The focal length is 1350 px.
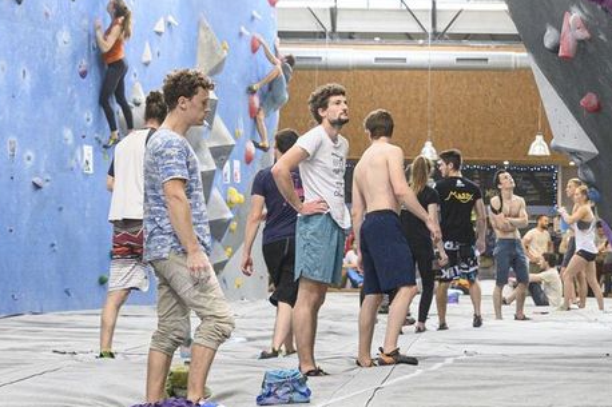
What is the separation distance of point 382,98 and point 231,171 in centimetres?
776

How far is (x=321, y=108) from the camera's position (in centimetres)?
660

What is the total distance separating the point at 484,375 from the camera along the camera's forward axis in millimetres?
6391

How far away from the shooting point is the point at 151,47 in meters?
13.2

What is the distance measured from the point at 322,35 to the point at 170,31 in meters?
11.2

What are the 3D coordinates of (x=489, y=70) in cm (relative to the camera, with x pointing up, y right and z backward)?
(224, 307, -2236)

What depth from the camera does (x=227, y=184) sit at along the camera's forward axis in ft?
49.0

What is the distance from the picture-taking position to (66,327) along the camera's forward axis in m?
9.61

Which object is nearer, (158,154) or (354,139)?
(158,154)

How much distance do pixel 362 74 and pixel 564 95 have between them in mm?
13478

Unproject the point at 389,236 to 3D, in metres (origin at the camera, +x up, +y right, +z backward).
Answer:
(-0.17, 0.41, -6.70)

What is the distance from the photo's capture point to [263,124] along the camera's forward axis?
52.0 ft

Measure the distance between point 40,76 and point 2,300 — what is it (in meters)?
1.85

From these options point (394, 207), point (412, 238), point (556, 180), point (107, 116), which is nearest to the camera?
point (394, 207)

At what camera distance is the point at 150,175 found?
4.95 m

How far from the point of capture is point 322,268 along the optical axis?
6.34m

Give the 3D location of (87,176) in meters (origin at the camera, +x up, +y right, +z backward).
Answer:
(0.24, -1.86, -11.90)

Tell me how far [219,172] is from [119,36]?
282cm

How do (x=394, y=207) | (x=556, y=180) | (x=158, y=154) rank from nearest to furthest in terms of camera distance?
(x=158, y=154)
(x=394, y=207)
(x=556, y=180)

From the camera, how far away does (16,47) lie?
1073 centimetres

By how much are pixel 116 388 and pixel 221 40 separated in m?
9.40

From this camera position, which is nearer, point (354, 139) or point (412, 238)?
point (412, 238)

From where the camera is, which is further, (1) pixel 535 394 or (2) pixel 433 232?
(2) pixel 433 232
